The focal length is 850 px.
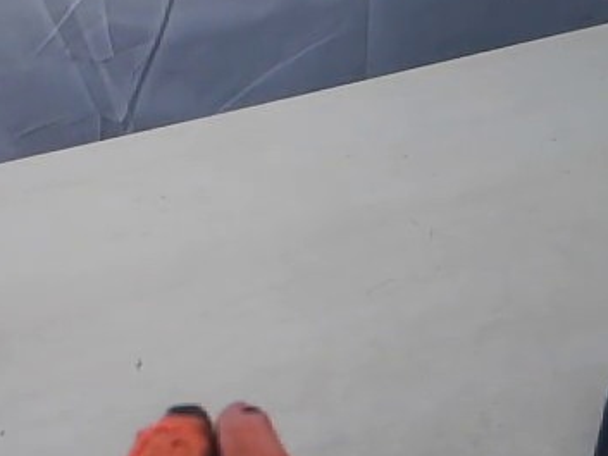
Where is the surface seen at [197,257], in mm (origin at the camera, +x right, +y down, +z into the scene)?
(-69, 19, 544)

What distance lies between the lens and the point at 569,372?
0.479m

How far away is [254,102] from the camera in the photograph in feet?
2.704

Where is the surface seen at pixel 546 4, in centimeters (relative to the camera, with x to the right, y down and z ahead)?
(23.5, -21.9, 87.4)

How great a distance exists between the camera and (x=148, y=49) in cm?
74.9

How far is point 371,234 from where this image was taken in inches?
22.14

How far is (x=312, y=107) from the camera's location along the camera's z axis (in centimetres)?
67.7

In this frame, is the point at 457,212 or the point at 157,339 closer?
the point at 157,339

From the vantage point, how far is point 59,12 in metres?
0.698

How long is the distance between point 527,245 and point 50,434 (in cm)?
31.3

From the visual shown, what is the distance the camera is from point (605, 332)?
0.501 metres

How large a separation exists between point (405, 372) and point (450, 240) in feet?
0.380

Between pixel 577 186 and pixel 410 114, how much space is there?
0.446 feet

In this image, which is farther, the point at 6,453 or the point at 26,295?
the point at 26,295

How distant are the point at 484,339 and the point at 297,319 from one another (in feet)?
0.349

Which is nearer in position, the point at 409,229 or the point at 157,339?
the point at 157,339

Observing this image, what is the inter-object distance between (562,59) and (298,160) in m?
0.252

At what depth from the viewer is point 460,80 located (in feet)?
2.315

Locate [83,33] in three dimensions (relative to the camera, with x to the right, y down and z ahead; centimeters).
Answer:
(-18.9, -16.8, 71.7)

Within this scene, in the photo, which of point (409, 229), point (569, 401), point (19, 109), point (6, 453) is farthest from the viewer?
point (19, 109)

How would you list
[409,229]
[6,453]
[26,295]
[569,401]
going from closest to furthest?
[6,453] < [569,401] < [26,295] < [409,229]

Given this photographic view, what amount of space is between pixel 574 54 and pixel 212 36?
30.5 cm

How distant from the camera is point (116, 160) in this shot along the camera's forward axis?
62.4cm
